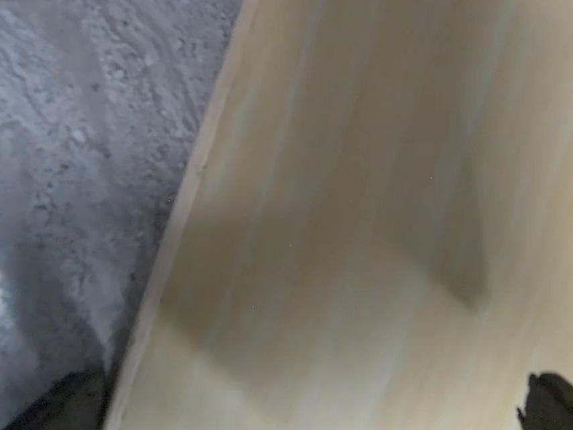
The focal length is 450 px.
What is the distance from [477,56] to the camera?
10.3 cm

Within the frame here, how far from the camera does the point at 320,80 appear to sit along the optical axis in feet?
0.33

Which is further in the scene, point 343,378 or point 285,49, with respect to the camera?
point 343,378

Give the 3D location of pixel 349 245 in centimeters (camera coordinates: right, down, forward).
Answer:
(1.6, 0.6, 11.1)

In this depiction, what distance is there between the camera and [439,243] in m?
0.12

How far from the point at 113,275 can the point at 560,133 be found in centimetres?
11.3

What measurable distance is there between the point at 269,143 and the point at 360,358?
0.06 metres

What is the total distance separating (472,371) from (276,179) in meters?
0.07

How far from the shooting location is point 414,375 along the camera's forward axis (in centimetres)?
12.3

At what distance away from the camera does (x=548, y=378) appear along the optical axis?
0.09 meters

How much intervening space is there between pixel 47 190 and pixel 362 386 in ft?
0.28

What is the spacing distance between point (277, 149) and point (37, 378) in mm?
68

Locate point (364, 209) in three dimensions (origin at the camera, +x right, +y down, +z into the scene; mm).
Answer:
(19, -2, 109)

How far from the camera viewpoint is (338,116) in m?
0.10

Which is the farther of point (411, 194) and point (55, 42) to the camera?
point (411, 194)

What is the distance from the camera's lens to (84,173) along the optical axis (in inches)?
3.80

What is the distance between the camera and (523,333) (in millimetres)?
126

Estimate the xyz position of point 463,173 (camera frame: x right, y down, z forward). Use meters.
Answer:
(0.045, -0.010, 0.110)

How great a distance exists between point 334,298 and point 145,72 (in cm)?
6.6

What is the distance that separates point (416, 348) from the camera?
0.398ft
